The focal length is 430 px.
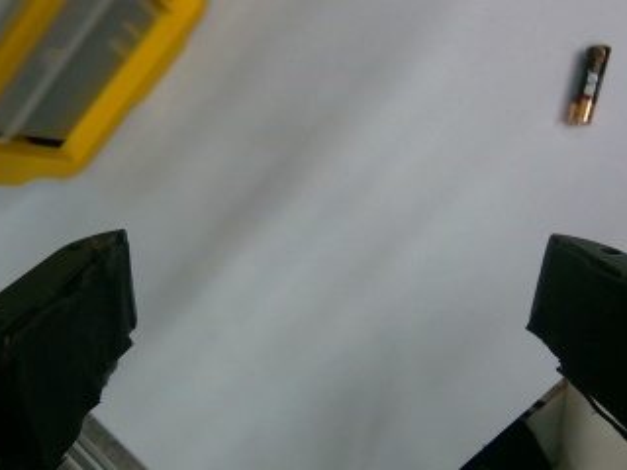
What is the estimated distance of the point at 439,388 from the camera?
317 millimetres

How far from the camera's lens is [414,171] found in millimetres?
301

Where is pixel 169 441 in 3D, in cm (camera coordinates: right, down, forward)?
(-11.5, 16.4, 33.1)

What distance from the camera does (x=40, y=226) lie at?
31.7 cm

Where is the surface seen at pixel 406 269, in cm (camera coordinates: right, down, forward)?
(6.6, 2.5, 30.8)

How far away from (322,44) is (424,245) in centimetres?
15.8

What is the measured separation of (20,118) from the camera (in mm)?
229

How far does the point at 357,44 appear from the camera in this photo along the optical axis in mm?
293

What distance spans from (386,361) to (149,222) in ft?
0.670

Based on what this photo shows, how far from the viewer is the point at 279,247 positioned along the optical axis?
311 mm

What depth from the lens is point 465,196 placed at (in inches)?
11.86

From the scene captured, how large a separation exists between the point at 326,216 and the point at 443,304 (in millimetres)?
106

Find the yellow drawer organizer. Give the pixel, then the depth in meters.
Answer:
(55,89), 0.238 meters

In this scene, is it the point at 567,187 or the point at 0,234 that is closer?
the point at 567,187

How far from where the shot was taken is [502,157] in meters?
0.298

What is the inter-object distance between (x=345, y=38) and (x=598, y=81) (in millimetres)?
165

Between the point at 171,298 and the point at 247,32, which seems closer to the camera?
the point at 247,32
